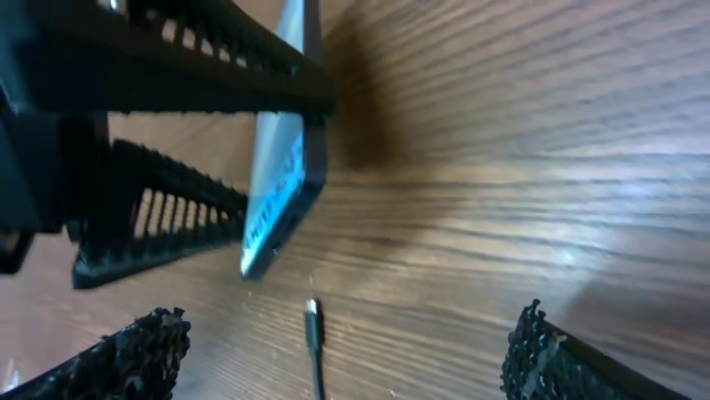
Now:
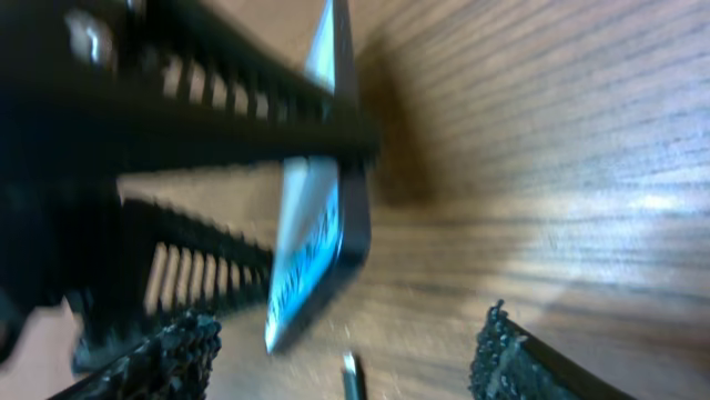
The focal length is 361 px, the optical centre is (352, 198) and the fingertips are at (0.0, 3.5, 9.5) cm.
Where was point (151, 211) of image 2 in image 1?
[140, 154]
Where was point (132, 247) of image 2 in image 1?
[123, 185]
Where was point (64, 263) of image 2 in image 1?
[64, 193]
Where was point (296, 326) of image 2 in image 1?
[267, 248]
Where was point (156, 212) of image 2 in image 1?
[145, 154]
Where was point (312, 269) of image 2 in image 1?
[280, 200]
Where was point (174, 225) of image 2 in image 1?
[161, 167]
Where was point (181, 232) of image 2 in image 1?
[167, 174]
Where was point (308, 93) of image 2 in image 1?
[280, 57]
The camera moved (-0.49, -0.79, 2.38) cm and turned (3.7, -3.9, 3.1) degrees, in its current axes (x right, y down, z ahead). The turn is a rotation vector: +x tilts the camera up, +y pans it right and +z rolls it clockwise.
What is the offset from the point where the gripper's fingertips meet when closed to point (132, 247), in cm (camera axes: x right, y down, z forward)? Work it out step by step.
Same point in image 1: (123, 185)
Lens distortion: small
With the camera's turn undone = (123, 185) rotated by (-3.7, 3.9, -3.1) degrees = (156, 220)
Shift in y = 220 - 247 = -27 px
Pixels from centre = 220 - 198 = 22 px
Depth = (focal length * move down - pixels from centre * move ahead) / shift = (361 * (-0.79) - 22 * 2.38) / (-27) = (-285.19 - 52.36) / (-27) = -337.55 / (-27) = 12.5 cm
Right of the camera = (x - centre x) * depth / focal length = (132 - 352) * 12.5 / 361 = -7.6 cm
Down from the camera = (y - centre y) * depth / focal length = (247 - 198) * 12.5 / 361 = 1.7 cm
Offset = (right, down, depth) - fingertips = (-7.6, 1.7, 12.5) - (0.0, 3.5, 9.5) = (-7.6, -1.8, 3.0) cm
Is that point where the fingertips would close? no
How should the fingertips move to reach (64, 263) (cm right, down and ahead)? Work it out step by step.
Same point in image 1: (64, 193)
Lens distortion: small
With the camera's turn undone = (64, 193) rotated by (-3.7, 3.9, -3.1) degrees = (102, 230)
Shift in x = 102 - 64 = 38 px
Pixels from centre = 102 - 352 = -250 px
Depth = (focal length * move right - pixels from centre * move ahead) / shift = (361 * (-0.49) - (-250) * 2.38) / 38 = (-176.89 - (-595)) / 38 = 418.11 / 38 = 11.0 cm
Right of the camera = (x - centre x) * depth / focal length = (64 - 352) * 11.0 / 361 = -8.8 cm
Down from the camera = (y - centre y) * depth / focal length = (263 - 198) * 11.0 / 361 = 2.0 cm
Offset = (right, down, depth) - fingertips = (-8.8, 2.0, 11.0) - (0.0, 3.5, 9.5) = (-8.8, -1.5, 1.5) cm
Is that point where the fingertips would close? no
